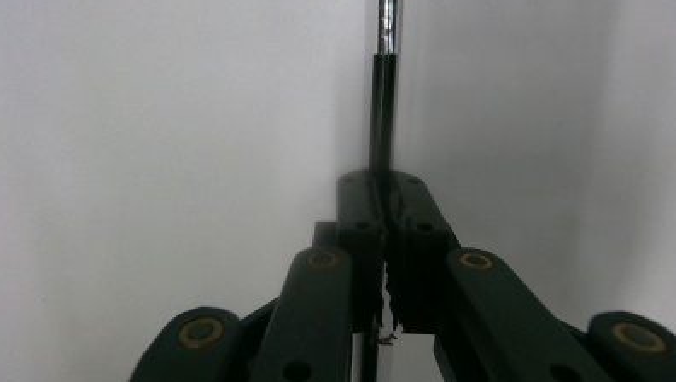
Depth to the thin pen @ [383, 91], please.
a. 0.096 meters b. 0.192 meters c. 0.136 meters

a

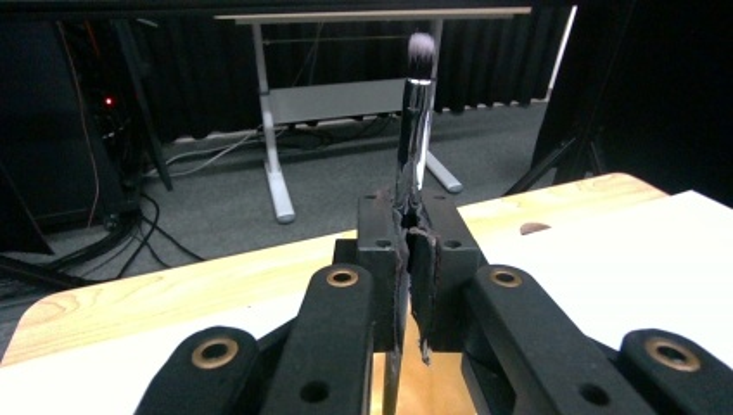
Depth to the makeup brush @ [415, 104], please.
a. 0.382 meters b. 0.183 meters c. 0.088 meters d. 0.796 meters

c

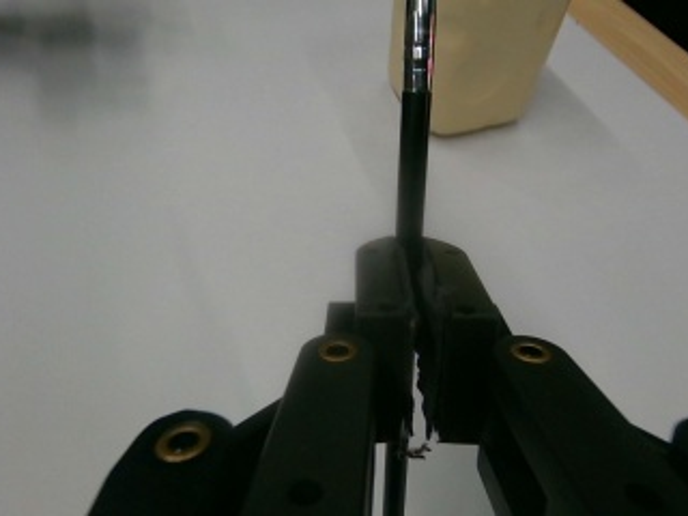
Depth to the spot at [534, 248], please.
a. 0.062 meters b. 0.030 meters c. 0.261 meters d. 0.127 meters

c

